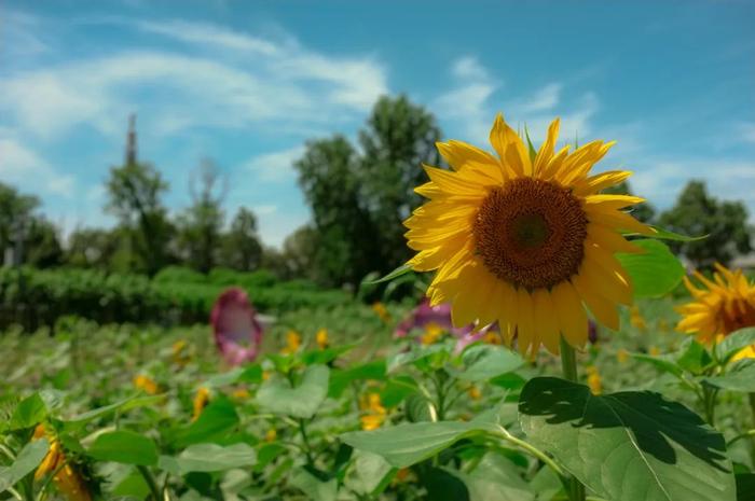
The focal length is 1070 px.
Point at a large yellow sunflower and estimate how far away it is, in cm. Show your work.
Location: (525, 237)
Endpoints: (422, 185), (631, 295)
Size in the image = sqrt((631 - 422)**2 + (295 - 185)**2) = 236 px
Actual size ~ 24.0 cm
Distance from the camera = focal length * actual size / size in the image = 1070 * 24.0 / 236 = 108.8 cm
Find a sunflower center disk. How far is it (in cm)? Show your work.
Location: (531, 233)
Endpoints: (479, 210), (582, 256)
Size in the image = sqrt((582 - 479)**2 + (256 - 210)**2) = 113 px
Actual size ~ 11.6 cm
Distance from the camera = focal length * actual size / size in the image = 1070 * 11.6 / 113 = 109.8 cm
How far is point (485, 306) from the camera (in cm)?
109.9
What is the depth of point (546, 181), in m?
1.079
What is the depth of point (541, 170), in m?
1.079
